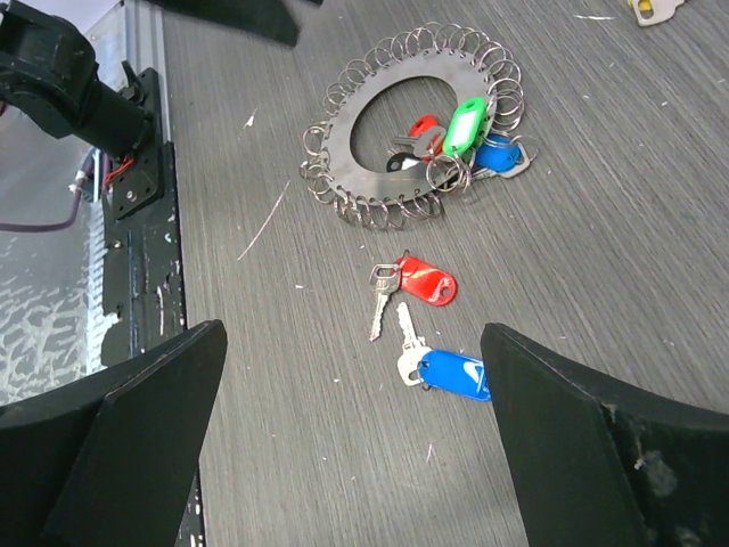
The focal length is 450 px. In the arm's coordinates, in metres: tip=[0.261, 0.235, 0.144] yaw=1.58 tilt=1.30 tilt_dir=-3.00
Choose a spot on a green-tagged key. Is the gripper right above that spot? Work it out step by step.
Green-tagged key: pixel (467, 122)
Spot straight below the gripper: (449, 387)
Error right in the image ≈ 0.030 m
Error up in the image ≈ 0.163 m
Image right, in the arm's axes = (cos(yaw), sin(yaw)) = (cos(1.58), sin(1.58)) = (-0.009, 1.000)
Image up, in the arm's axes = (-sin(yaw), cos(yaw)) = (-1.000, -0.009)
Move = error right × image right + error up × image up = 0.030 × (-0.009, 1.000) + 0.163 × (-1.000, -0.009) = (-0.163, 0.029) m
New position = tip + move = (0.261, 0.235) + (-0.163, 0.029) = (0.098, 0.264) m
Length of the move = √((-0.163)² + 0.029²) = 0.166 m
Lined up (within 0.02 m)? 0.166 ≥ 0.02, so no
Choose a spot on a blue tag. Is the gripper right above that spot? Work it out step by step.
Blue tag: pixel (449, 370)
Spot straight below the gripper: (449, 387)
Error right in the image ≈ 0.001 m
Error up in the image ≈ 0.009 m
Image right, in the arm's axes = (cos(yaw), sin(yaw)) = (cos(1.58), sin(1.58)) = (-0.009, 1.000)
Image up, in the arm's axes = (-sin(yaw), cos(yaw)) = (-1.000, -0.009)
Move = error right × image right + error up × image up = 0.001 × (-0.009, 1.000) + 0.009 × (-1.000, -0.009) = (-0.009, 0.001) m
New position = tip + move = (0.261, 0.235) + (-0.009, 0.001) = (0.252, 0.236) m
Length of the move = √((-0.009)² + 0.001²) = 0.009 m
Lined up (within 0.02 m)? 0.009 < 0.02, so yes
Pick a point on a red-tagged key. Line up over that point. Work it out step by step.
Red-tagged key: pixel (434, 285)
Spot straight below the gripper: (449, 387)
Error right in the image ≈ -0.004 m
Error up in the image ≈ 0.063 m
Image right, in the arm's axes = (cos(yaw), sin(yaw)) = (cos(1.58), sin(1.58)) = (-0.009, 1.000)
Image up, in the arm's axes = (-sin(yaw), cos(yaw)) = (-1.000, -0.009)
Move = error right × image right + error up × image up = -0.004 × (-0.009, 1.000) + 0.063 × (-1.000, -0.009) = (-0.063, -0.005) m
New position = tip + move = (0.261, 0.235) + (-0.063, -0.005) = (0.198, 0.230) m
Length of the move = √((-0.063)² + (-0.005)²) = 0.063 m
Lined up before the move (within 0.02 m)? 0.063 ≥ 0.02, so no
